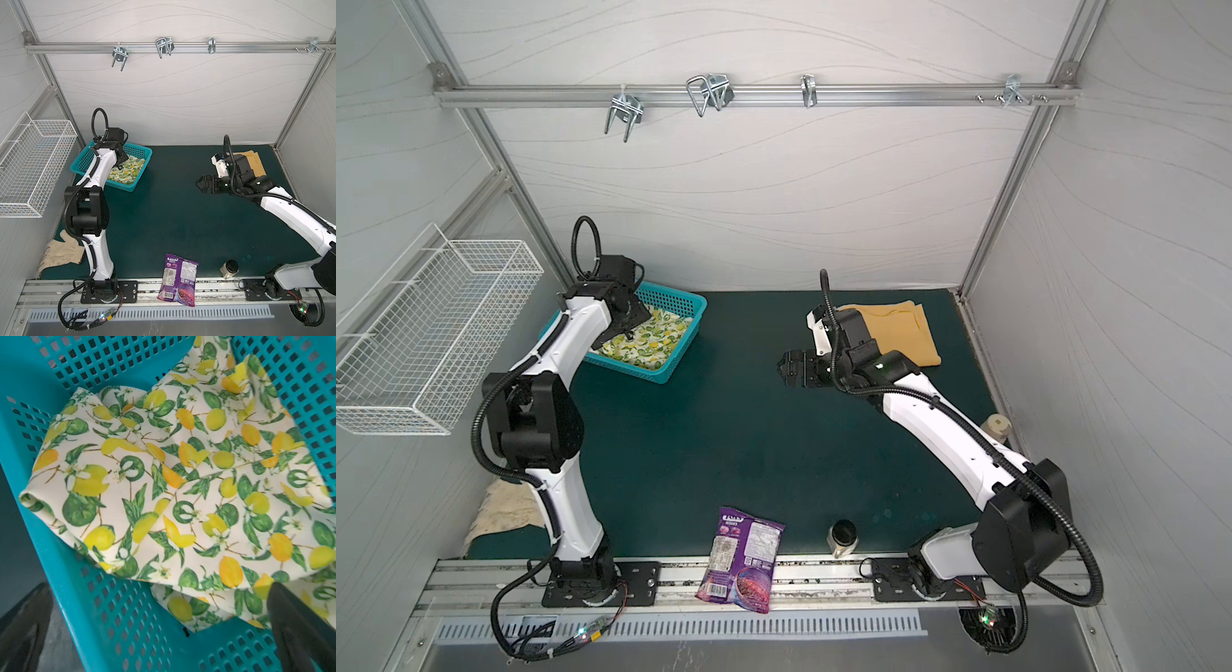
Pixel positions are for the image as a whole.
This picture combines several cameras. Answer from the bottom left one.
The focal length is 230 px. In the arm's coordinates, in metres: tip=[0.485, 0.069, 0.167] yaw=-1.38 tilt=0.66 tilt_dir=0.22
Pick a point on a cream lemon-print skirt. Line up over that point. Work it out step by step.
Cream lemon-print skirt: pixel (187, 485)
Going straight down, the gripper lands at: (158, 562)
Gap right in the picture ~ 0.027 m
Gap up in the picture ~ 0.059 m
Picture right, in the arm's axes = (cos(yaw), sin(yaw)) = (cos(-1.38), sin(-1.38)) = (0.190, -0.982)
Picture up, in the arm's axes = (-sin(yaw), cos(yaw)) = (0.982, 0.190)
Move = gap right * picture right + gap up * picture up = 0.027 * (0.190, -0.982) + 0.059 * (0.982, 0.190) = (0.063, -0.015) m
Goal = tip + move = (0.485, 0.069) + (0.063, -0.015) = (0.548, 0.054) m
Length of the move = sqrt(0.063**2 + (-0.015)**2) = 0.065 m
Lined up to begin with (within 0.02 m)? 0.065 >= 0.02, so no
